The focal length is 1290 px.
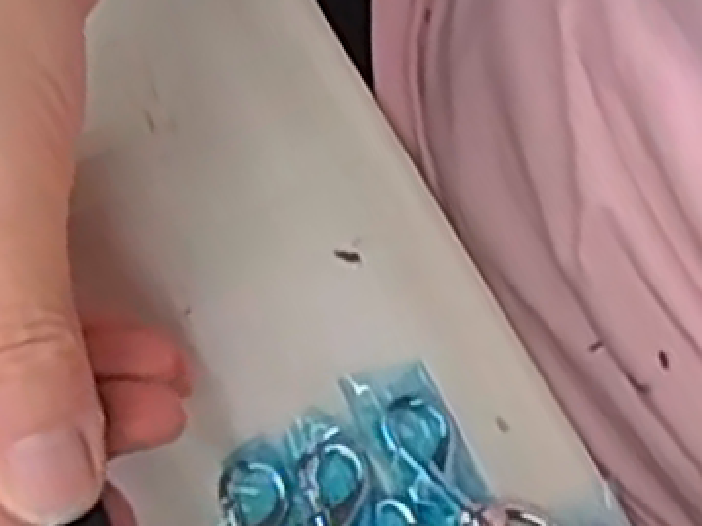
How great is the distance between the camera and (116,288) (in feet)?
0.909

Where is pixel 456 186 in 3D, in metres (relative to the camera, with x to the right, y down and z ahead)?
(0.033, -0.024, 0.401)

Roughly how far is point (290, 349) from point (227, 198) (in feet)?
0.122

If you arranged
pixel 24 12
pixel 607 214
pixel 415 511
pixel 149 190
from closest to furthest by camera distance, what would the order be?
1. pixel 24 12
2. pixel 415 511
3. pixel 149 190
4. pixel 607 214

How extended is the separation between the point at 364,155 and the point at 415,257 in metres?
0.026

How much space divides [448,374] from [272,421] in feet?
0.125

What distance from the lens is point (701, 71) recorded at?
283 millimetres

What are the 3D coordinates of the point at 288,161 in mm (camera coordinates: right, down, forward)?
(-14, -22, 285)

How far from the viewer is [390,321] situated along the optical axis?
274 millimetres

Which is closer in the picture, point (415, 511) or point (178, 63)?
point (415, 511)

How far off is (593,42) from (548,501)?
0.133 meters

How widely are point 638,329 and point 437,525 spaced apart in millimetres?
106

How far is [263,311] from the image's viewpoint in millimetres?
274

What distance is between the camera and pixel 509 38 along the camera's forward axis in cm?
37.9

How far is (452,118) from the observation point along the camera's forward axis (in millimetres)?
404

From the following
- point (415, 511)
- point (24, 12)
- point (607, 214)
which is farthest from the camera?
point (607, 214)

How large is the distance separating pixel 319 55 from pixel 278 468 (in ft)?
0.308

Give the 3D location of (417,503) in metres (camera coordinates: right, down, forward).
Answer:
(0.013, 0.048, 0.258)

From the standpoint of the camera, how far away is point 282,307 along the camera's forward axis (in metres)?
0.274

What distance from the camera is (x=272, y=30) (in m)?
0.292

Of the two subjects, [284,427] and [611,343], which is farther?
[611,343]

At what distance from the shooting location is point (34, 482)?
0.206 m

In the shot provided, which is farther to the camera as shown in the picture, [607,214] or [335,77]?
[607,214]
